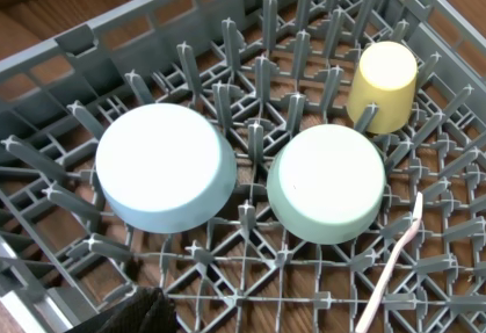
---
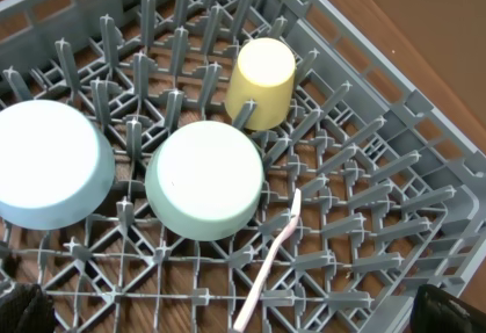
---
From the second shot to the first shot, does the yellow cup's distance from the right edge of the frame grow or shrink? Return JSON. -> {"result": "shrink"}
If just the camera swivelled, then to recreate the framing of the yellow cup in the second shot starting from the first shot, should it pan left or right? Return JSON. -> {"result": "right"}
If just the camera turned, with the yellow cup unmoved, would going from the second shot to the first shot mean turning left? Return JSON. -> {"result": "yes"}
